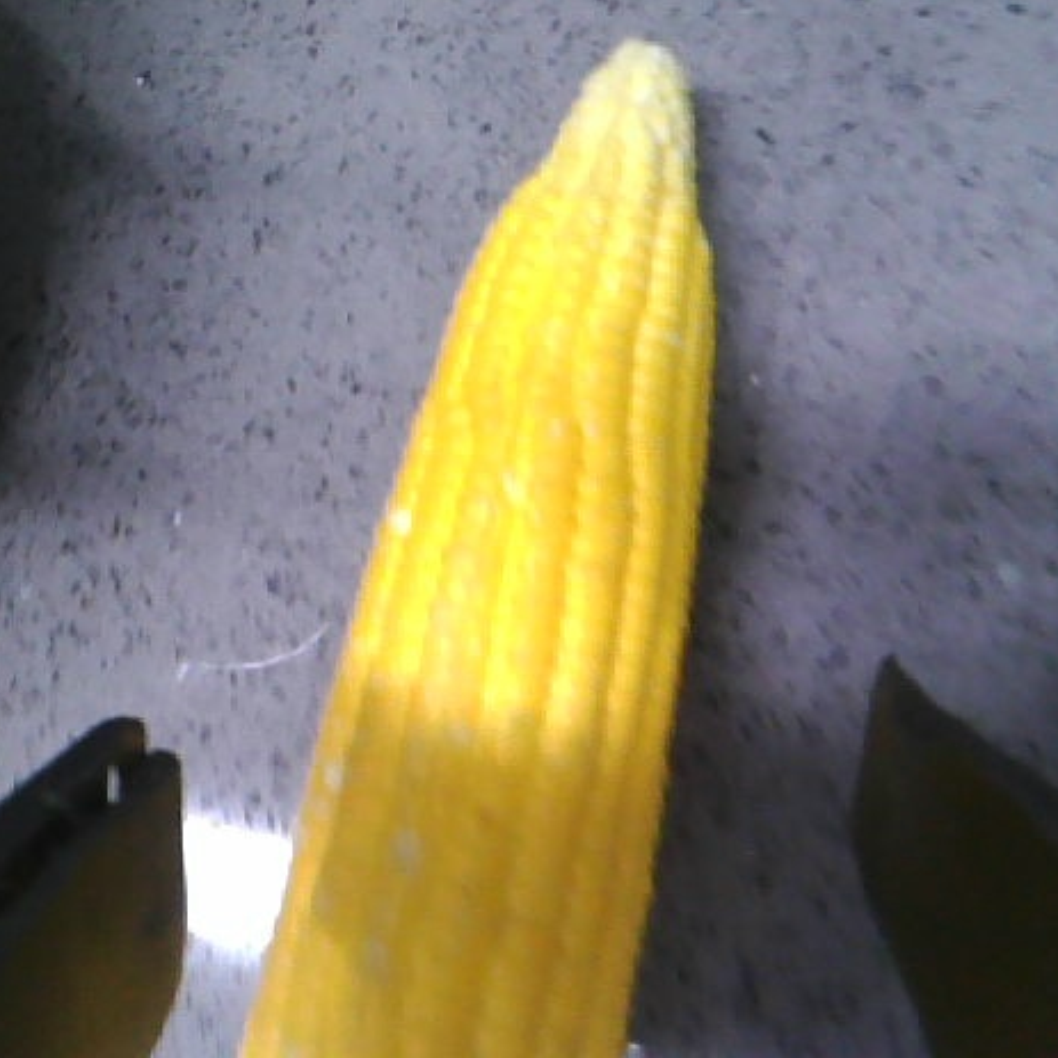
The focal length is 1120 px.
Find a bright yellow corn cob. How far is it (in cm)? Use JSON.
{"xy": [469, 892], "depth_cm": 14.1}
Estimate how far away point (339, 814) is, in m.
0.150
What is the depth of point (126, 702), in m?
0.205
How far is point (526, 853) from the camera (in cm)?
14.2
